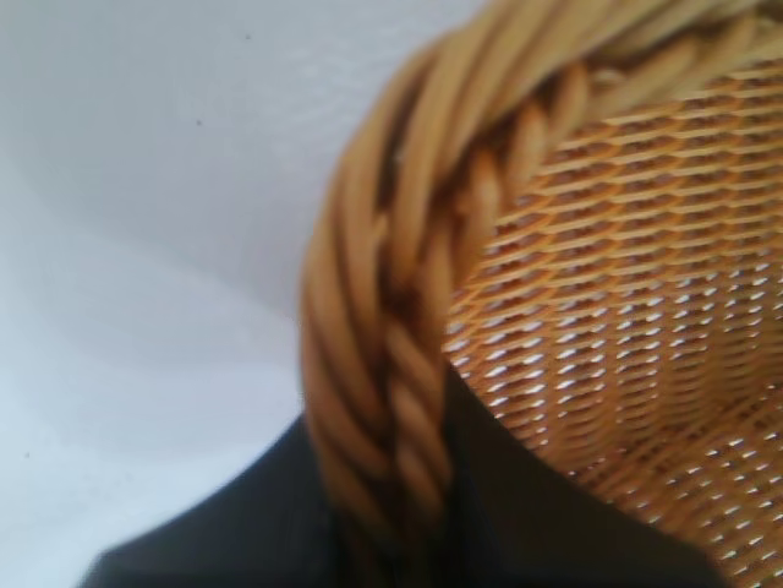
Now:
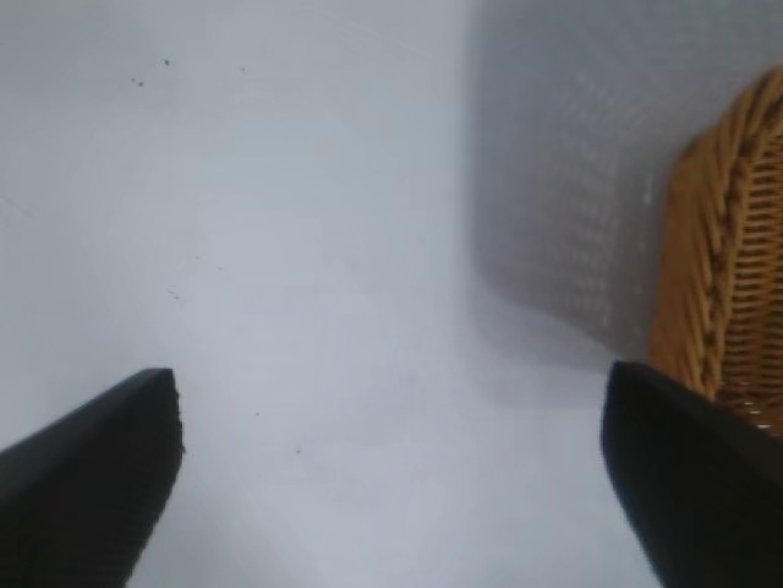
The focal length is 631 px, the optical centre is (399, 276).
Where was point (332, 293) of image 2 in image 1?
out of view
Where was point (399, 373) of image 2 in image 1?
out of view
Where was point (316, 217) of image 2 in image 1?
out of view
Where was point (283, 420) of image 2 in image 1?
out of view
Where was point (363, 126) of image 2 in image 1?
out of view
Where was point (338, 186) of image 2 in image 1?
out of view
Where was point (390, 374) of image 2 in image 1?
out of view
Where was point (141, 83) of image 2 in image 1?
out of view
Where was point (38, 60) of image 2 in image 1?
out of view
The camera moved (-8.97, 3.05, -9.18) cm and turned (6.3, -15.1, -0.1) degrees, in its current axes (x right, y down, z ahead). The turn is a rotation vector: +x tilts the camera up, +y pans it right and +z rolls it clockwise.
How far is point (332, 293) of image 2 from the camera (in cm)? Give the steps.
Match in image 1: out of view, so can't triangulate
Estimated depth ≈ 29.8 cm
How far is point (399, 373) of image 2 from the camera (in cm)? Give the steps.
Match in image 1: out of view, so can't triangulate
Estimated depth ≈ 31.2 cm
